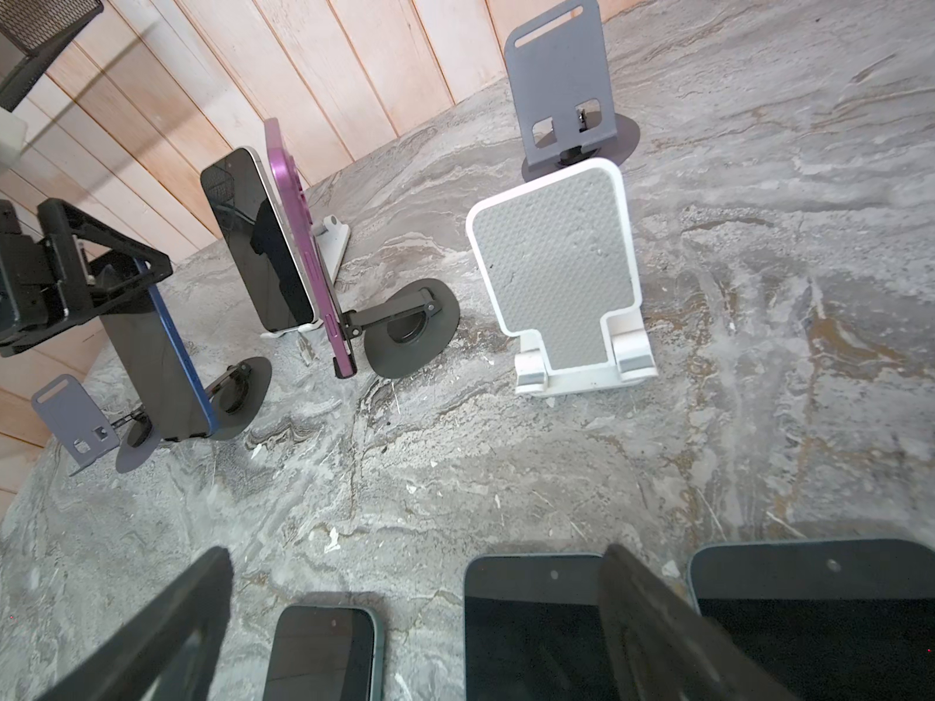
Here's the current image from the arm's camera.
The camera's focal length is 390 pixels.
Aiming the tool tip at the small gray stand @ x=559, y=76 without moving forward requires 99 millimetres to the right and 119 millimetres up.
Aiming the tool tip at the purple phone @ x=286, y=179 without moving forward requires 57 millimetres to the left and 69 millimetres up.
The remaining forward travel before the fingers are even with the white stand @ x=329, y=229 is 373 millimetres.
Relative to the end effector, the white stand @ x=329, y=229 falls on the left.
The distance separating the dark round stand @ x=411, y=339 from the fingertips is 210 millimetres.
Counting only the direction the gripper points, the purple phone @ x=286, y=179 is ahead of the jaw tips by 136 millimetres.
